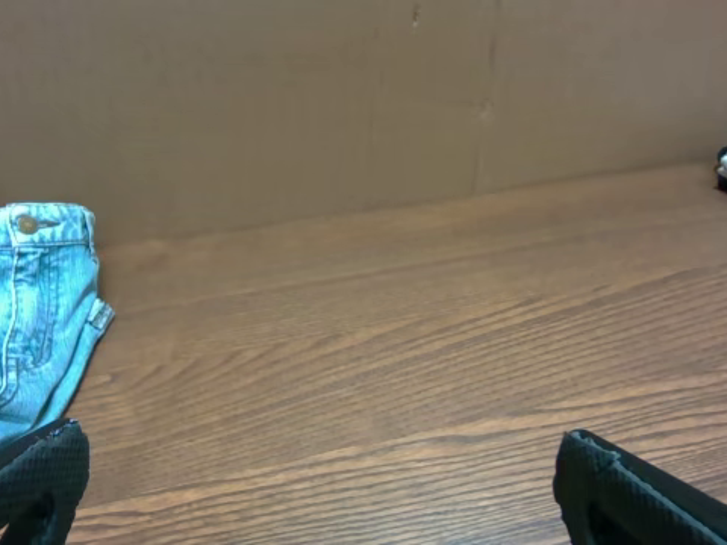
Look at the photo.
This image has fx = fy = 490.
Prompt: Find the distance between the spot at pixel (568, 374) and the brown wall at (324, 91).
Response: ~15.1in

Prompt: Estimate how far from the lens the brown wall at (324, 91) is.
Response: ~21.6in

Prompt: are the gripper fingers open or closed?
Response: The gripper fingers are open, with a wide gap between them.

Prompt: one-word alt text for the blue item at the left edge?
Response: Denim

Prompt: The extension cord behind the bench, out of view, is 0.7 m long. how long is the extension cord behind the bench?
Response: The extension cord is 0.7 m long.

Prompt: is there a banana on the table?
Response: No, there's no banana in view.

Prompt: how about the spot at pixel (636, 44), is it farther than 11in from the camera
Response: yes

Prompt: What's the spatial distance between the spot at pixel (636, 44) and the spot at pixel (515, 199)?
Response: ~9.4in

